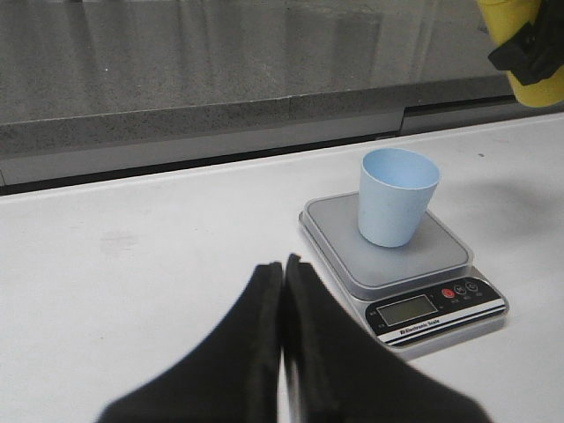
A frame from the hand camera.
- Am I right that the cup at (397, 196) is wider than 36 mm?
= yes
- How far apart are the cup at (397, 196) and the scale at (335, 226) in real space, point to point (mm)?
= 95
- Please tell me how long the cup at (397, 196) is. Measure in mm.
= 102
